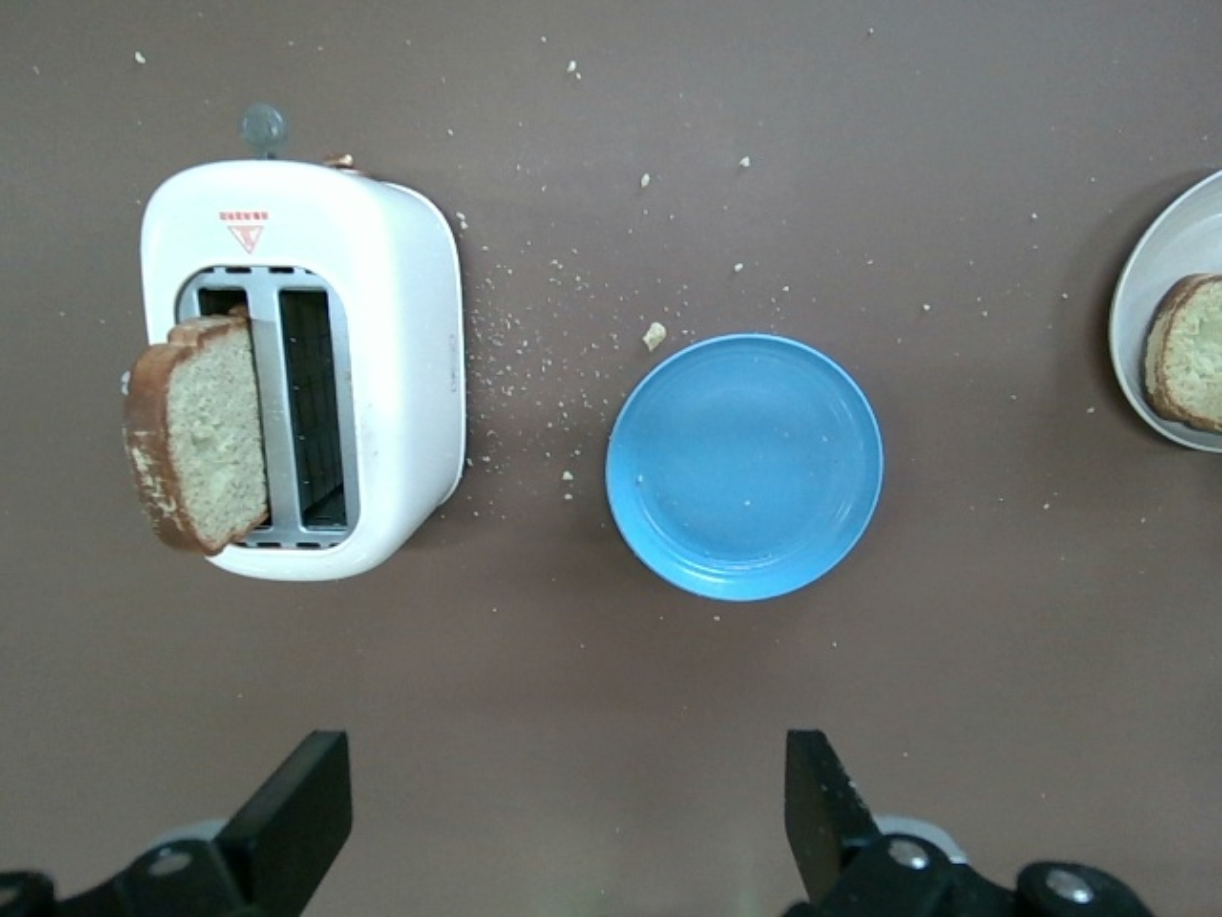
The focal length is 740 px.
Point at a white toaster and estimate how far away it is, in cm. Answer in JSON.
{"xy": [340, 258], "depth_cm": 36.3}
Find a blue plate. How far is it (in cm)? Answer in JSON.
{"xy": [745, 459], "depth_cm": 54.3}
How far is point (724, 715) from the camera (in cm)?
60.5
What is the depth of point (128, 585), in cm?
58.5
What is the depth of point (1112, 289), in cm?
51.4
